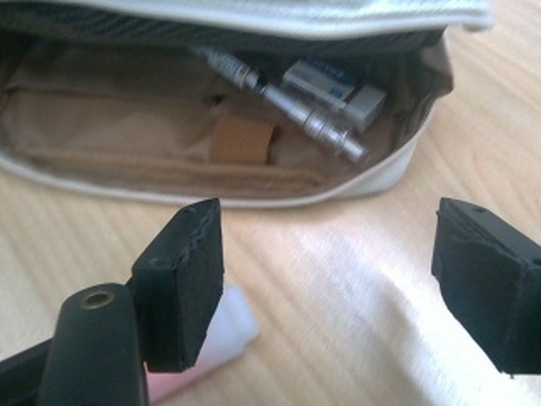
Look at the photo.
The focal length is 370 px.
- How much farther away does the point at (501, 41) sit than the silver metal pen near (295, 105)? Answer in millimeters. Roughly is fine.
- about 28 mm
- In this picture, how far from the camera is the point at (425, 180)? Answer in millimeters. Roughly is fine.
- about 153 mm
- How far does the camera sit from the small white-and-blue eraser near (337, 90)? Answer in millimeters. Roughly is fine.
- about 152 mm
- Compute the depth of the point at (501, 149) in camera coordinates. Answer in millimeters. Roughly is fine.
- about 154 mm
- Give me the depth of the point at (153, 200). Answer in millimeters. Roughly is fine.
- about 161 mm
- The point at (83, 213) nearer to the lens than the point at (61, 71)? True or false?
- true
